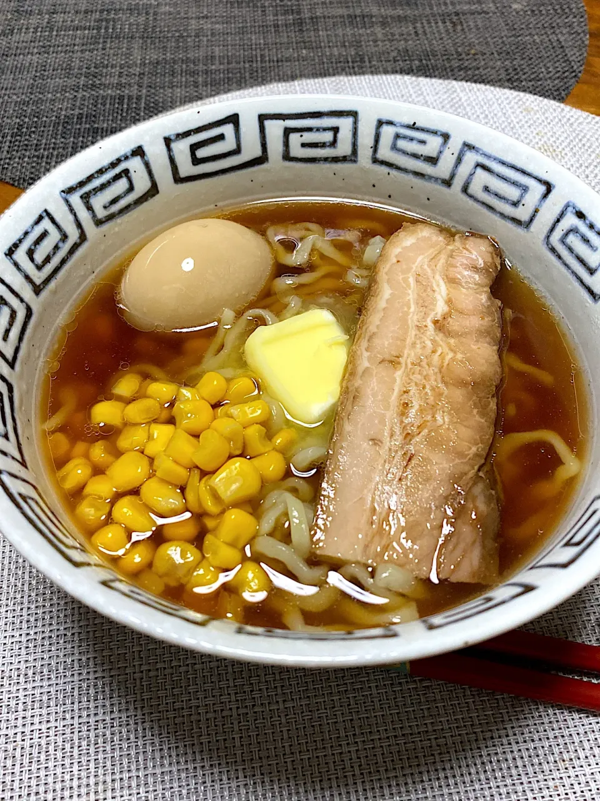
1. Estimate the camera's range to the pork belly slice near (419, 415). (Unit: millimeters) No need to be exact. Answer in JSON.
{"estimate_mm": 245}
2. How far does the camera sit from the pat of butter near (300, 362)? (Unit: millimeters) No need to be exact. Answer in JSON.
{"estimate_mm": 262}
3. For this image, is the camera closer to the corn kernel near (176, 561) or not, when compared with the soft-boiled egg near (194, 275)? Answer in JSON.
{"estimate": true}
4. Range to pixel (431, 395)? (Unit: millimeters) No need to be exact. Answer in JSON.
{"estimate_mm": 249}
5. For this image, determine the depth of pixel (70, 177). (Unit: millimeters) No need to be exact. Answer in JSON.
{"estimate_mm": 260}
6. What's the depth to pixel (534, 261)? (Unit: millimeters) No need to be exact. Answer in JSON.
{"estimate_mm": 273}
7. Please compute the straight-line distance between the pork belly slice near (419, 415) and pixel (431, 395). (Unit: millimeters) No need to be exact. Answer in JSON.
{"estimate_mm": 8}
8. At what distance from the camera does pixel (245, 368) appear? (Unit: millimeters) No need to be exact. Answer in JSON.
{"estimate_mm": 270}
